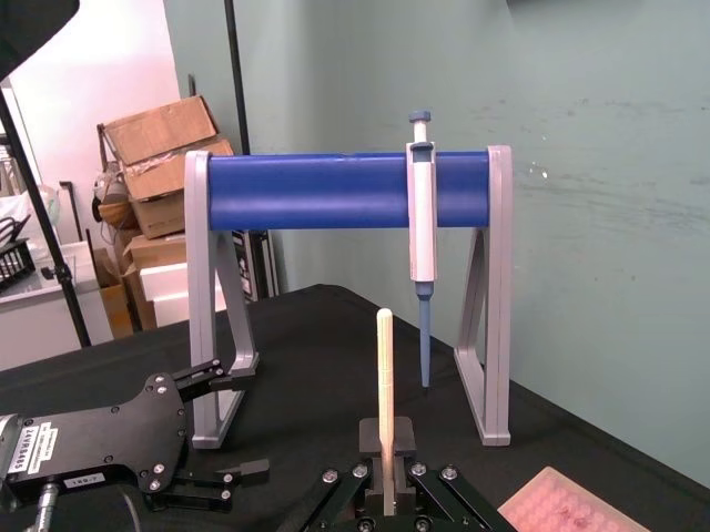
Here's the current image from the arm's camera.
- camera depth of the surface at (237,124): 1.77 m
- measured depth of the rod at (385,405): 0.16 m
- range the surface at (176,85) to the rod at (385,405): 2.60 m
